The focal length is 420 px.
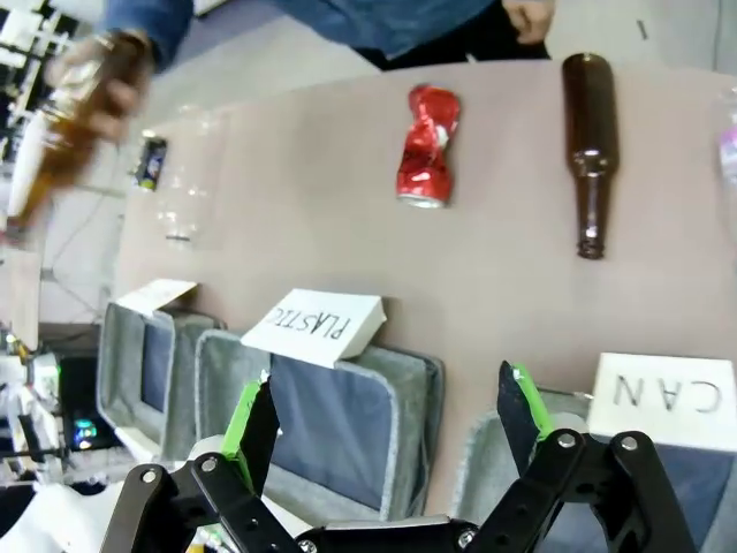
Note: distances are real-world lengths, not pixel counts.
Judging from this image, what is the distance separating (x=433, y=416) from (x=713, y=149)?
392 millimetres

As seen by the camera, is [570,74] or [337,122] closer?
[570,74]

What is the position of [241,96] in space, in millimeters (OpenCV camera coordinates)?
(-682, -1009, 2028)

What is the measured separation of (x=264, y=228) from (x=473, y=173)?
0.992 ft

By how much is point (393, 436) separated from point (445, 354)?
0.12 metres

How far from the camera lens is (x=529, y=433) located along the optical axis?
4.39 inches

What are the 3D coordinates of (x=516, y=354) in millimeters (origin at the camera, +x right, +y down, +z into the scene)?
(143, 67, 386)

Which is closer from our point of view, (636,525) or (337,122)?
(636,525)

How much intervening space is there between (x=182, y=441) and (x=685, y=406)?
597 millimetres

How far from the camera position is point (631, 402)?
26.5cm

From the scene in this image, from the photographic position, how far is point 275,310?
469 mm

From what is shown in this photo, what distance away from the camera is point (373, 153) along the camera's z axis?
0.49 meters

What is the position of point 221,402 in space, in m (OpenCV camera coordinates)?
(-0.195, 0.157, 0.521)

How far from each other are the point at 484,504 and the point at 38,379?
1.84m

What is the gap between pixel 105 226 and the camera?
183.7 cm

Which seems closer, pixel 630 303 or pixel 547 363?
pixel 630 303

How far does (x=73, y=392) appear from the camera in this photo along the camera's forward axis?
5.084 ft

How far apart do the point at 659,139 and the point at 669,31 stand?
1.14 m

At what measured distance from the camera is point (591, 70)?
31.5 centimetres

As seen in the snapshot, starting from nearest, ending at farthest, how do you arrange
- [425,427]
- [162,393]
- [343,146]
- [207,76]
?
[425,427] → [343,146] → [162,393] → [207,76]

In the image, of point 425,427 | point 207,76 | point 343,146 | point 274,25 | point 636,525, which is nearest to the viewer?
point 636,525

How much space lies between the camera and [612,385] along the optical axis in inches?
11.22

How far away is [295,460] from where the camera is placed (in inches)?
20.20
